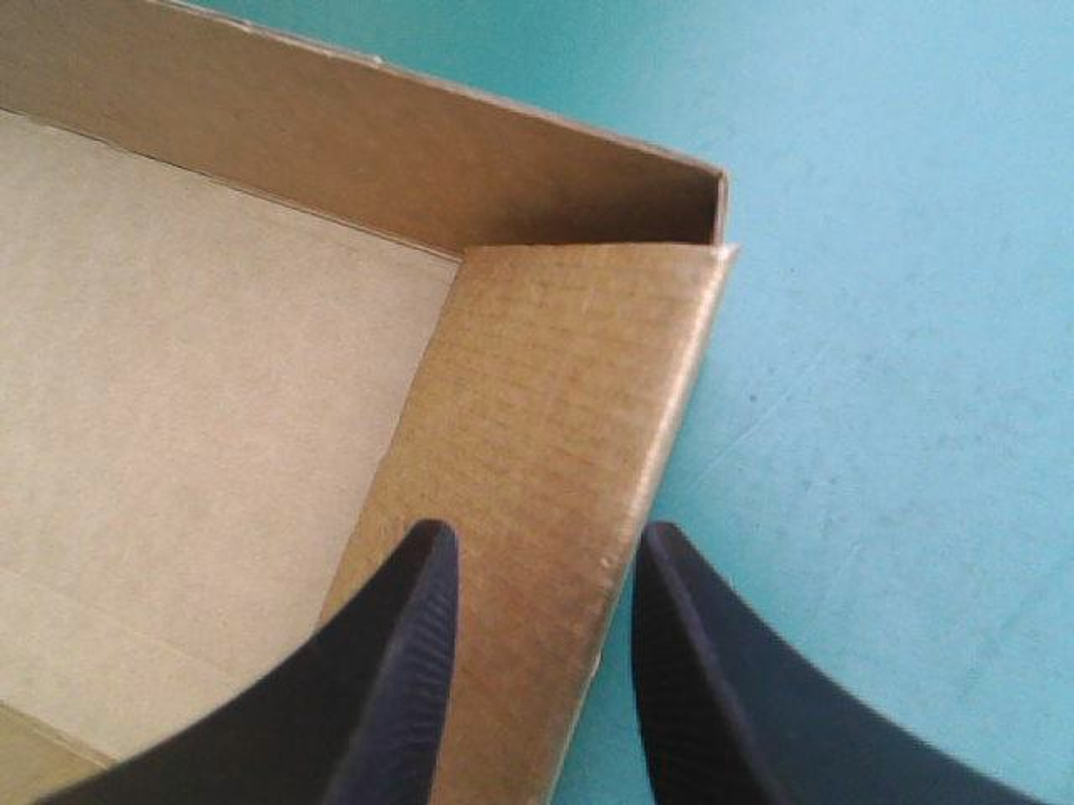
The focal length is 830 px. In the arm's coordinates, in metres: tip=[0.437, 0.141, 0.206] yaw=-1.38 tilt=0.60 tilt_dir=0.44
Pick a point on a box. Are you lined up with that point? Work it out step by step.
Box: pixel (326, 289)
Where the gripper would land if it went straight down: (559, 577)
Error right in the image ≈ -0.088 m
Error up in the image ≈ 0.084 m
Image right, in the arm's axes = (cos(yaw), sin(yaw)) = (cos(-1.38), sin(-1.38)) = (0.190, -0.982)
Image up, in the arm's axes = (-sin(yaw), cos(yaw)) = (0.982, 0.190)
Move = error right · image right + error up · image up = -0.088 · (0.190, -0.982) + 0.084 · (0.982, 0.190) = (0.066, 0.102) m
New position = tip + move = (0.437, 0.141) + (0.066, 0.102) = (0.503, 0.243) m
Distance to move = √(0.066² + 0.102²) = 0.121 m
Lined up (within 0.02 m)? 0.121 ≥ 0.02, so no
